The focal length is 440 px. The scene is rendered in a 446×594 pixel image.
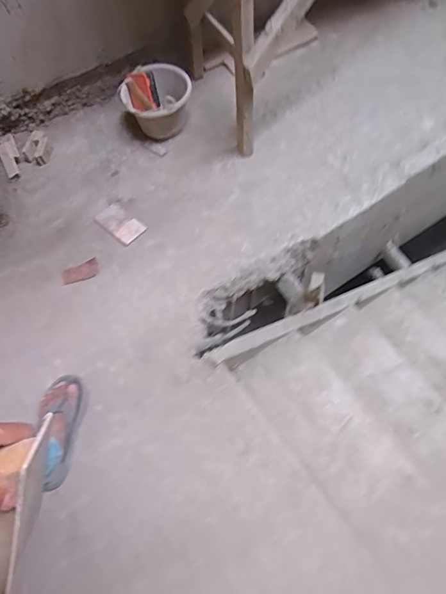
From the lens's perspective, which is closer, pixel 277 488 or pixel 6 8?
pixel 277 488

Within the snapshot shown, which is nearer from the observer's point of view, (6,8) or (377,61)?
(6,8)

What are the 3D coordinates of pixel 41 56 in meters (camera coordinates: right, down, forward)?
(-0.563, -0.748, 1.362)

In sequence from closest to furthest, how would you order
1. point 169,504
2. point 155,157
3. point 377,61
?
point 169,504 → point 155,157 → point 377,61

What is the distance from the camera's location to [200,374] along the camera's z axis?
1.175 m

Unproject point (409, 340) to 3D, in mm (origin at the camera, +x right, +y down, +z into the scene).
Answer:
(687, 160, 1616)

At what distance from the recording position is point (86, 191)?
143.8cm

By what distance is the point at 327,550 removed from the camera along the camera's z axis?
3.192 ft

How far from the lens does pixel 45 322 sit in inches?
49.71

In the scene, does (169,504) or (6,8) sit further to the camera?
(6,8)

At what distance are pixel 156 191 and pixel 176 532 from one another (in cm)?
100.3

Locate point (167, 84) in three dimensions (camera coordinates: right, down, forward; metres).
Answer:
(-0.187, -0.717, 1.479)

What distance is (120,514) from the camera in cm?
102.2

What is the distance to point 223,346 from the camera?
3.969 ft

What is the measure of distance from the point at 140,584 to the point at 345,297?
1041 mm

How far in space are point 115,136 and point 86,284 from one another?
1.889 feet

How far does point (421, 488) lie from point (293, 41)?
1632 millimetres

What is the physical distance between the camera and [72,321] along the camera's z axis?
1.264 meters

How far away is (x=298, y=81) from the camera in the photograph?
5.588ft

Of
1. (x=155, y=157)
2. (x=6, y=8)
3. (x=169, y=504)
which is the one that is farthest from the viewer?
(x=155, y=157)

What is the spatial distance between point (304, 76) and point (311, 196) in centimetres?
60.6

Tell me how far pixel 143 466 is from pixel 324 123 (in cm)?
128.1

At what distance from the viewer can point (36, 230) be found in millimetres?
1370
